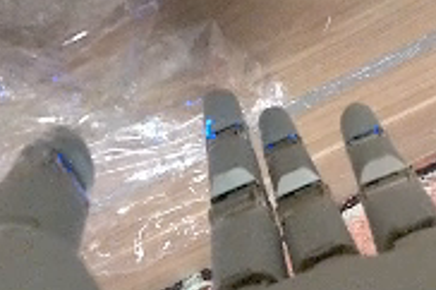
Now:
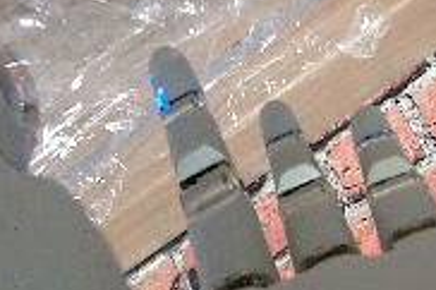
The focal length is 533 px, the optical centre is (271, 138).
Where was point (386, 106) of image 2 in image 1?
hidden
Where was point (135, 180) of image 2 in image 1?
hidden
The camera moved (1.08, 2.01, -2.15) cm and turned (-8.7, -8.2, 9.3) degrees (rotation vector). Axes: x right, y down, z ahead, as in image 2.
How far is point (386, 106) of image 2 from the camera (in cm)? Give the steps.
In image 1: hidden, so can't triangulate
Depth ~ 54.8 cm
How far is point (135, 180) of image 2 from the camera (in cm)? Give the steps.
In image 1: hidden, so can't triangulate
Depth ~ 37.9 cm
